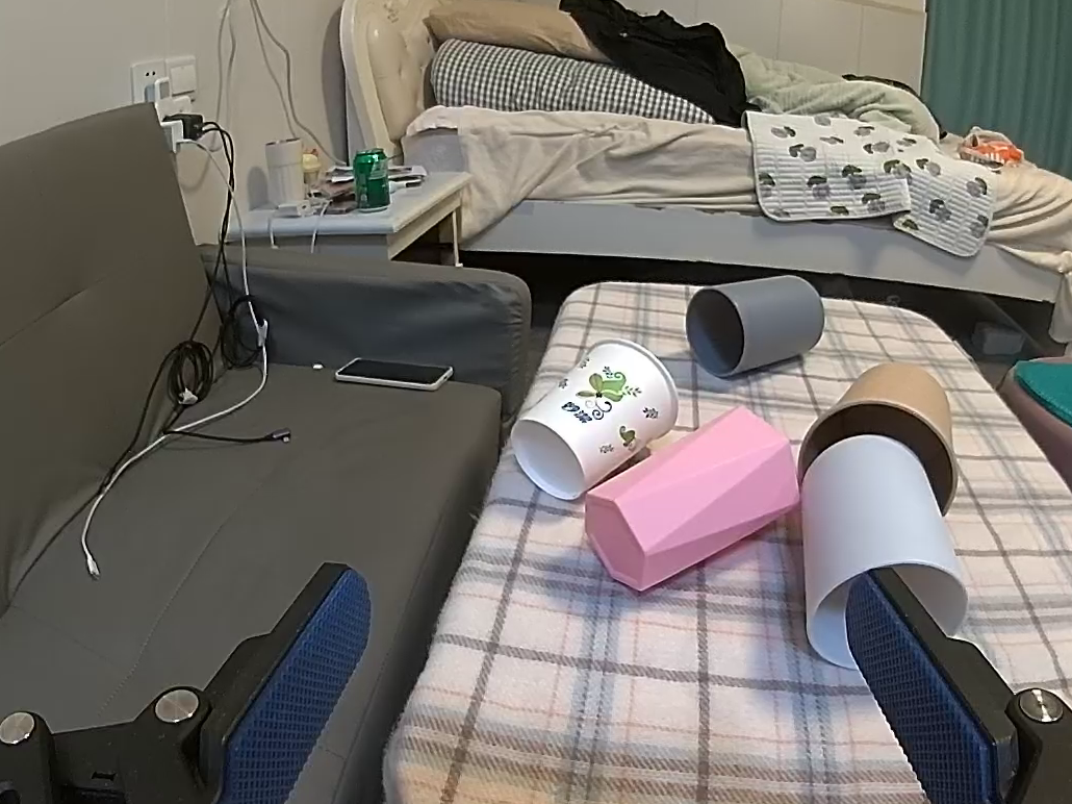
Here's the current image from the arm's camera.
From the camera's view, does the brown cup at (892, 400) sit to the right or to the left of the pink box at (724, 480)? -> right
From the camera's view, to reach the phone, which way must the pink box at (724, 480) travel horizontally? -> left
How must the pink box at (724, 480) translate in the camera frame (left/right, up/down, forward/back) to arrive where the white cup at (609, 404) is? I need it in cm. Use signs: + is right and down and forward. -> (-5.4, -3.5, 5.2)
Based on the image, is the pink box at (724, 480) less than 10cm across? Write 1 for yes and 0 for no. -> 1
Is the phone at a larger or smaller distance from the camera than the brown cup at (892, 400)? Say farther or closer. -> farther
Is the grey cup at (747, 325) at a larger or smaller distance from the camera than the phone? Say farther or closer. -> closer
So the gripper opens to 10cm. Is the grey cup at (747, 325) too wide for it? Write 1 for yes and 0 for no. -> 0
